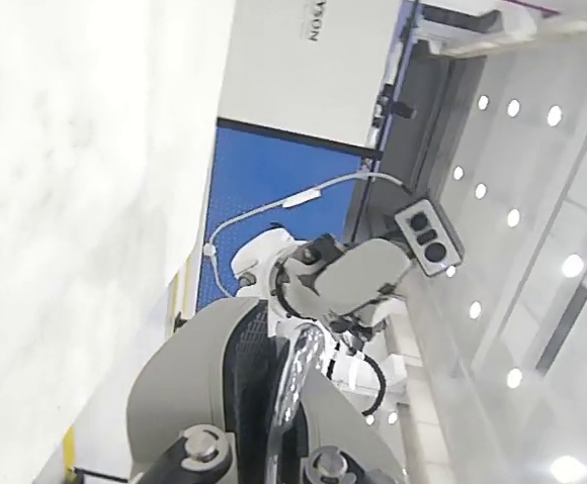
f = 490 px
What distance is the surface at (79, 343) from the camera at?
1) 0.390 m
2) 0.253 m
1
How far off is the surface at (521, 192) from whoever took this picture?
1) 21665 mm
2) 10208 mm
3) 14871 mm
2
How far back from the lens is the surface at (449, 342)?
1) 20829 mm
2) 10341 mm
2
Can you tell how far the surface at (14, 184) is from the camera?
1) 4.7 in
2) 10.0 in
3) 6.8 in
2
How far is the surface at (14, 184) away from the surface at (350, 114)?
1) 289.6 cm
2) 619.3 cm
1
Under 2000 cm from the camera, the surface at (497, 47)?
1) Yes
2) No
1
